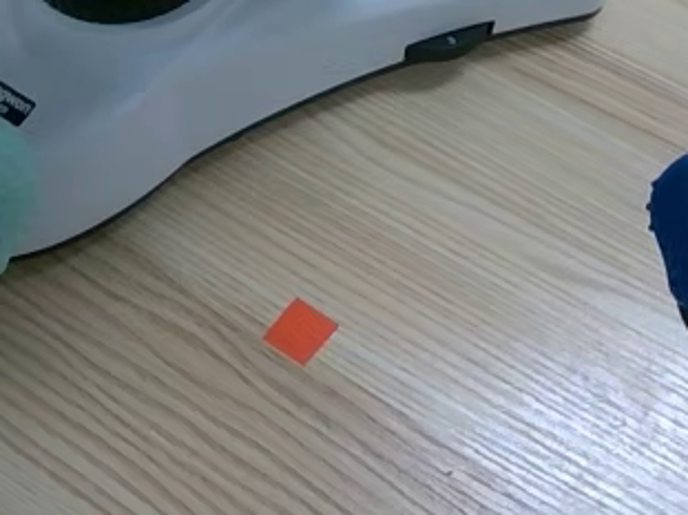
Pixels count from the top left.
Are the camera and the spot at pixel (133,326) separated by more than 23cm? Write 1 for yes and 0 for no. 1
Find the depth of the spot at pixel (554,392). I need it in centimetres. 30.7cm
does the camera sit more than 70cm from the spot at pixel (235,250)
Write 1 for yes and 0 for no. 0
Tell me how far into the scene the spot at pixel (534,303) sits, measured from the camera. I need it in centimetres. 32.2cm
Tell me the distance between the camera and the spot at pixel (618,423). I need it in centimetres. 30.2cm
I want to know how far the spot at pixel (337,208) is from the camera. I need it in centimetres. 33.8cm
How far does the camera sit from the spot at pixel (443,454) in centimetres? 29.6cm
